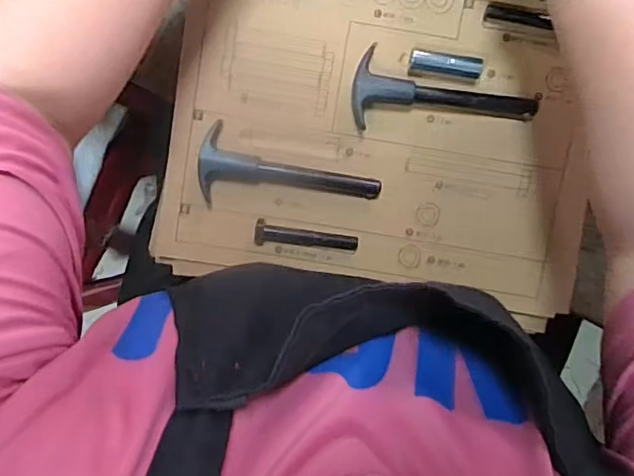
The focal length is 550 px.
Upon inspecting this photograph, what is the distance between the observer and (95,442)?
19.0cm

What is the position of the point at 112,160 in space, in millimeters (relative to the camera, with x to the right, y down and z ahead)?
(-247, -94, 662)

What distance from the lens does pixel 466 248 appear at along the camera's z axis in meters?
0.415

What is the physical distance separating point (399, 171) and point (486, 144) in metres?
0.066

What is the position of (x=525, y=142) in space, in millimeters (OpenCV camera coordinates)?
(152, -69, 406)

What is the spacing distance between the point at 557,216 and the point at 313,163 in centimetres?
18.4

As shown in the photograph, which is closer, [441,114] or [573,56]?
[573,56]

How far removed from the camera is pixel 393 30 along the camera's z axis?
0.395 m

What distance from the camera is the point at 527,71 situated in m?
0.400

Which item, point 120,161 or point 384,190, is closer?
point 384,190

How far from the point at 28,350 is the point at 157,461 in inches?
2.46

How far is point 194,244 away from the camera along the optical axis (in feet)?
1.347

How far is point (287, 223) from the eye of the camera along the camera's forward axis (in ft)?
1.348

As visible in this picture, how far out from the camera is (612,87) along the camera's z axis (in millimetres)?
299

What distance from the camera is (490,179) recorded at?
40.9cm

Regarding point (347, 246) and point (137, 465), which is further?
point (347, 246)

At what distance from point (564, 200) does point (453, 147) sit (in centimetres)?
9.0

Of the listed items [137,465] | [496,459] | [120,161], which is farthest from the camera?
[120,161]

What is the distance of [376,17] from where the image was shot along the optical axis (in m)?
0.393

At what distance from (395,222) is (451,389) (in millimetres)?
166

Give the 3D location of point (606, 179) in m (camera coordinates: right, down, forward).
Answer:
(0.159, -0.032, 0.307)

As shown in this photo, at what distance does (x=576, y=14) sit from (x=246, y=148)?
0.222 metres

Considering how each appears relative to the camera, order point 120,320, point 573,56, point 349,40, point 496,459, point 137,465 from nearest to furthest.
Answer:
point 137,465
point 496,459
point 120,320
point 573,56
point 349,40
